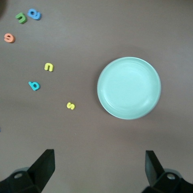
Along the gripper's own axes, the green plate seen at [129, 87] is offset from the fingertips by 0.072 meters to the right, 0.050 meters up and 0.352 meters forward.
